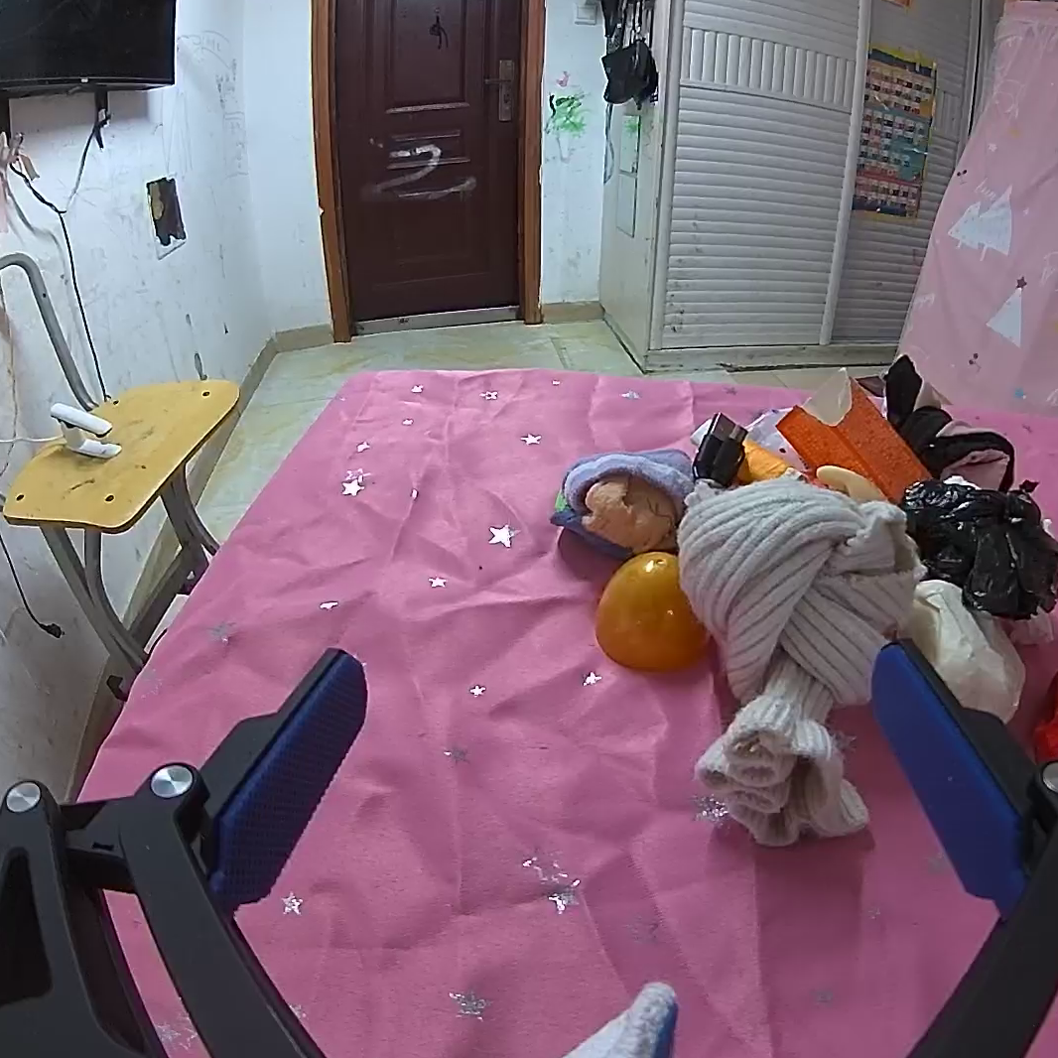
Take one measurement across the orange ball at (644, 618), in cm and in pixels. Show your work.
Real span ≈ 4.0 cm
Endpoints: (623, 564), (665, 671)
Apparent span = √((665 − 623)² + (671 − 564)²) = 115 px
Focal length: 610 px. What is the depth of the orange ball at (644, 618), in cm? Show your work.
Depth = focal length × real span / apparent span = 610 × 4.0 / 115 = 21.2 cm
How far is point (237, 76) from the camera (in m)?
1.577
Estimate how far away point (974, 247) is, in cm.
141.4
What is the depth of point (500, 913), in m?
0.129
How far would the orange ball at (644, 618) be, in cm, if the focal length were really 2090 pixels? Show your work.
Depth = focal length × real span / apparent span = 2090 × 4.0 / 115 = 72.7 cm
